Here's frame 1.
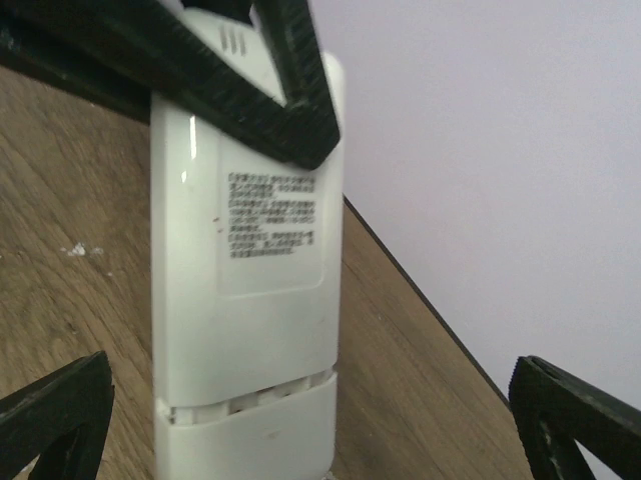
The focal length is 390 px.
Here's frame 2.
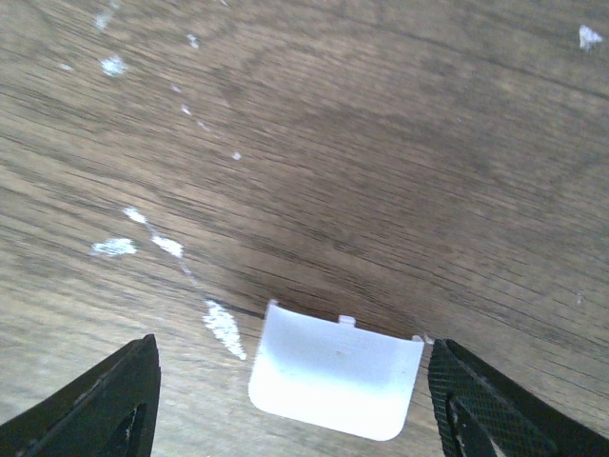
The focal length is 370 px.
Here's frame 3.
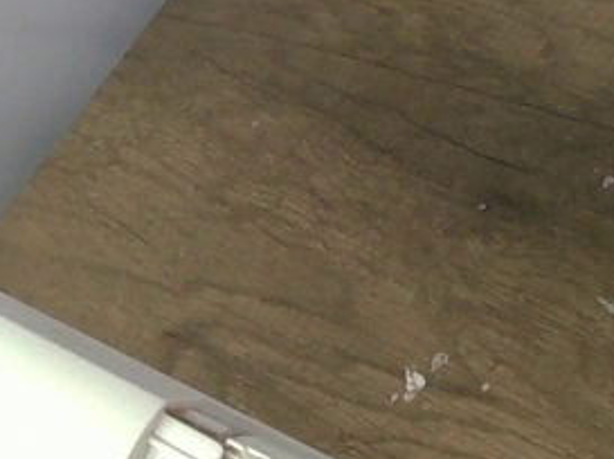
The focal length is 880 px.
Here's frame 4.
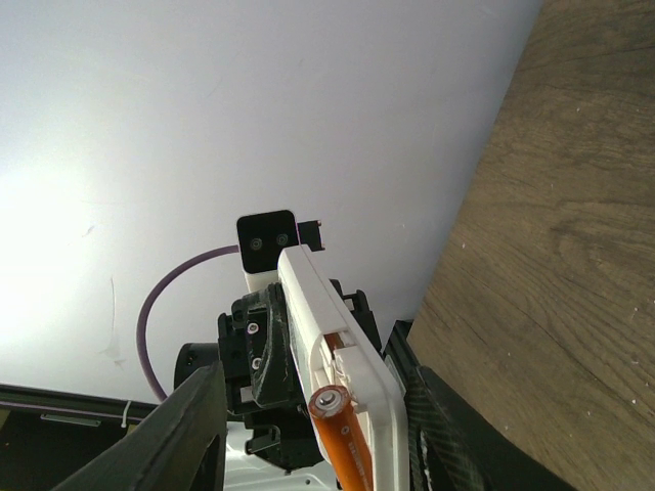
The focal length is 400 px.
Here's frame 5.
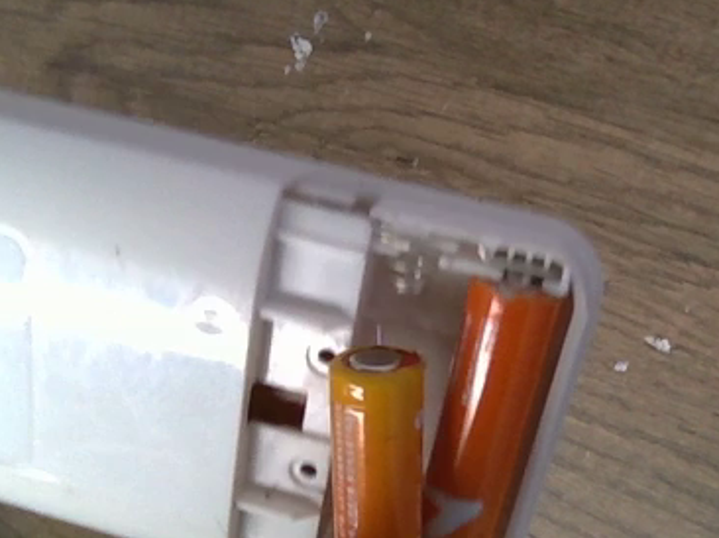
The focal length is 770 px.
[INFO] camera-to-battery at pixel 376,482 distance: 8.2 cm
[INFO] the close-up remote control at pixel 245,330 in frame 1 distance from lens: 10.0 cm
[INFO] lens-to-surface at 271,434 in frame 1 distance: 10.5 cm
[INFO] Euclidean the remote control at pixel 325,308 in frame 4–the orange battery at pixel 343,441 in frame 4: 4.7 cm
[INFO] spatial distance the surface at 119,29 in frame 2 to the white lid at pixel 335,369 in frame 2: 14.4 cm
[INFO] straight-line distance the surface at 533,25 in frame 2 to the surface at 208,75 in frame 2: 11.7 cm
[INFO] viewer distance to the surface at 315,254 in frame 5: 8.4 cm
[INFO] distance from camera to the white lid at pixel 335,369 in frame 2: 12.2 cm
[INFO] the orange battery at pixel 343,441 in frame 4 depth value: 9.7 cm
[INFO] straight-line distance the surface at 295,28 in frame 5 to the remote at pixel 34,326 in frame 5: 28.1 cm
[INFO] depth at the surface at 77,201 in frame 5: 8.6 cm
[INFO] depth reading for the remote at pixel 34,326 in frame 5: 9.1 cm
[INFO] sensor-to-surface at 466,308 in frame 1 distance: 55.5 cm
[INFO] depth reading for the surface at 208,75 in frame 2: 13.5 cm
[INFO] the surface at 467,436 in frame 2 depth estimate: 6.5 cm
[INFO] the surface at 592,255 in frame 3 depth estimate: 37.2 cm
